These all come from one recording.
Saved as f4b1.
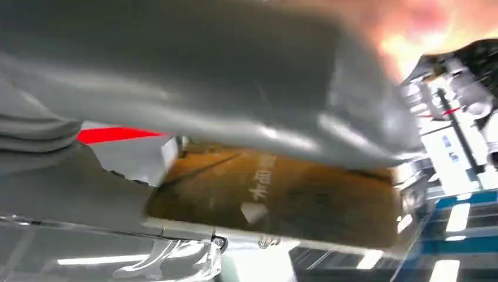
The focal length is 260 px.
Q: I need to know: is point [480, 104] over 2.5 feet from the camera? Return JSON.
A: {"result": true}
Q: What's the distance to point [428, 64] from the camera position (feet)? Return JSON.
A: {"result_ft": 5}
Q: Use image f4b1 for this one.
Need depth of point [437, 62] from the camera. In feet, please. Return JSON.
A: {"result_ft": 5}
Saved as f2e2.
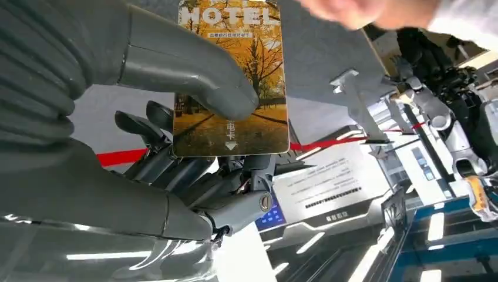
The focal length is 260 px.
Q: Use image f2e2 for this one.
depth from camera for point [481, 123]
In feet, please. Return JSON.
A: {"result_ft": 5}
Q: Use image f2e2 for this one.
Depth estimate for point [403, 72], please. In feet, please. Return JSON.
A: {"result_ft": 5}
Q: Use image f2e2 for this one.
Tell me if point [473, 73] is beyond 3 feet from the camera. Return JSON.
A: {"result": true}
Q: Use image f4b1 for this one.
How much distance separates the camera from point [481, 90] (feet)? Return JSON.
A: {"result_ft": 4}
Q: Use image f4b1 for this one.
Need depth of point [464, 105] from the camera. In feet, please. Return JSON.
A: {"result_ft": 4}
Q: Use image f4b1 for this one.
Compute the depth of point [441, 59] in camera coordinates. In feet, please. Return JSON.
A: {"result_ft": 5}
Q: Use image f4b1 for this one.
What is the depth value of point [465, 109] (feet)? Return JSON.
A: {"result_ft": 4}
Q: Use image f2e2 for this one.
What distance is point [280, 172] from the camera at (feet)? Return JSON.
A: {"result_ft": 4}
